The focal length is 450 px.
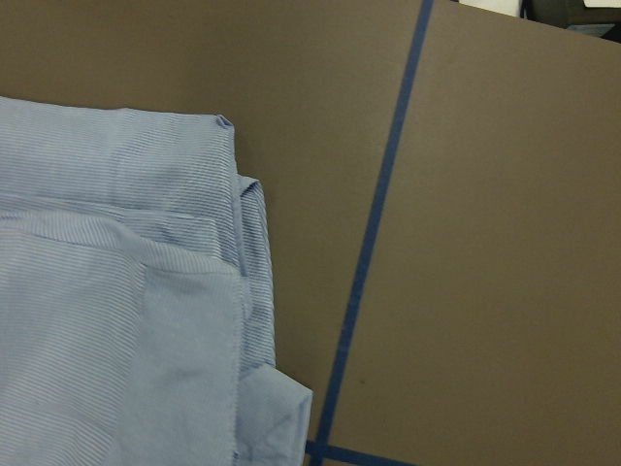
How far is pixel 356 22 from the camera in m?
0.399

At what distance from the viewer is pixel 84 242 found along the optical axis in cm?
31.7

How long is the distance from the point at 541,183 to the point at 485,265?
0.089 m

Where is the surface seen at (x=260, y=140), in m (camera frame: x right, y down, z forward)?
(-0.043, -0.077, 0.378)

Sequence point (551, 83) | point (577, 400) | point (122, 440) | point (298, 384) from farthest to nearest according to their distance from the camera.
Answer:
1. point (551, 83)
2. point (577, 400)
3. point (298, 384)
4. point (122, 440)

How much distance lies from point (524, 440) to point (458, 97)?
291mm

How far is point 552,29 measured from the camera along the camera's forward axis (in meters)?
0.411

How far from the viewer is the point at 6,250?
1.032ft

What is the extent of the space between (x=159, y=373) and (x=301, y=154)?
20.1 cm

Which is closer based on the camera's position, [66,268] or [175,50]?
[66,268]

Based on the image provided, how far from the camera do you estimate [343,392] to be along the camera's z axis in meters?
0.354

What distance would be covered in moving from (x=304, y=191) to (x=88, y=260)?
170mm

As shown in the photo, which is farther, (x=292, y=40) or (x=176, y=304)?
(x=292, y=40)

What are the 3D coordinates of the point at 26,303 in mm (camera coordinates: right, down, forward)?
(-197, 50, 310)

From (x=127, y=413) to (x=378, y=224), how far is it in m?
0.231

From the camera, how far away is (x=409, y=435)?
35.3 centimetres

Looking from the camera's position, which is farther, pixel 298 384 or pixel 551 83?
pixel 551 83

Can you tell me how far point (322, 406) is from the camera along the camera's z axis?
35.1 cm

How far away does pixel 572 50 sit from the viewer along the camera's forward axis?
409 millimetres

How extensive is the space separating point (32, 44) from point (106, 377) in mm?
282

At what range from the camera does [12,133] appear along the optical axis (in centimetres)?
34.5

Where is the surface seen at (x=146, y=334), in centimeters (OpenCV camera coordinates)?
(-11.4, 7.1, 30.7)

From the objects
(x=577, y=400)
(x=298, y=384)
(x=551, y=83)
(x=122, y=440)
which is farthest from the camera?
(x=551, y=83)
